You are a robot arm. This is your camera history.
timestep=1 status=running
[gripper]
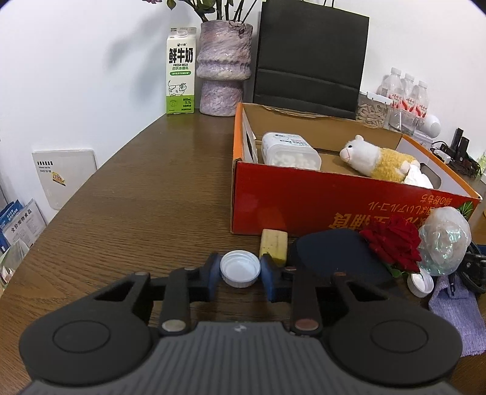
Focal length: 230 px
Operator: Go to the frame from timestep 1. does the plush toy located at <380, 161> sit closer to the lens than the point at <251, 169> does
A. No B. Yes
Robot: A
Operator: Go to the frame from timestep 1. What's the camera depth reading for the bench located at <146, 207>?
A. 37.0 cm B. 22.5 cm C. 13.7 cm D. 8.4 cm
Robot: B
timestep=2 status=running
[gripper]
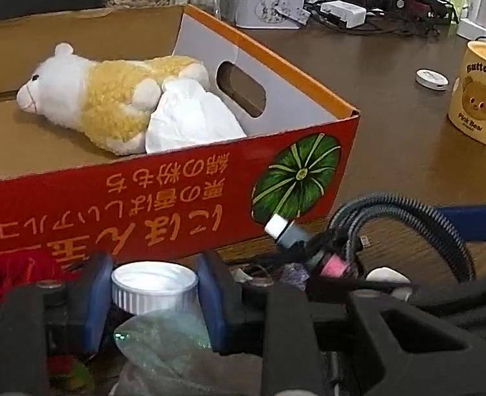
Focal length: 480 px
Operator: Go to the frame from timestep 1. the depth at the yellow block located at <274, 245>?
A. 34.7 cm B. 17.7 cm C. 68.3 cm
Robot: B
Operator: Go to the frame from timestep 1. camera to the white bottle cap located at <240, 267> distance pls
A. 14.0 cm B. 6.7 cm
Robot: A
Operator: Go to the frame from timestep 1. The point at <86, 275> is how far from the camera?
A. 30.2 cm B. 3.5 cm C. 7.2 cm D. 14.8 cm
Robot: D
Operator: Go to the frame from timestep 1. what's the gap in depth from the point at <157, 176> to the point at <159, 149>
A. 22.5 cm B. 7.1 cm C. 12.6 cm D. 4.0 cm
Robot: B
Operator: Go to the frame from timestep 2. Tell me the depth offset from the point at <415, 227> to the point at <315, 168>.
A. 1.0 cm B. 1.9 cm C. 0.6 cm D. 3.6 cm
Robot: D
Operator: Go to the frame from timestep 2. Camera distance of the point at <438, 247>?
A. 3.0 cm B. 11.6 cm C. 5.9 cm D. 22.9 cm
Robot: D
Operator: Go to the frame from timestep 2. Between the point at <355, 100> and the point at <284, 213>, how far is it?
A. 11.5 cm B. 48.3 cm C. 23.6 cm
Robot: C
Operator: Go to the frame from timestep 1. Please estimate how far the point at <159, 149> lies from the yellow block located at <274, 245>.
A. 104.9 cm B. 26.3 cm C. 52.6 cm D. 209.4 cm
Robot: B
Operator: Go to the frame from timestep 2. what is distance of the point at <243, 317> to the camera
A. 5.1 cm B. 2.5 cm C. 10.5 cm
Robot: C
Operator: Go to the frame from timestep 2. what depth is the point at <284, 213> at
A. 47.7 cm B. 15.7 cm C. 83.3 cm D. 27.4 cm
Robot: D
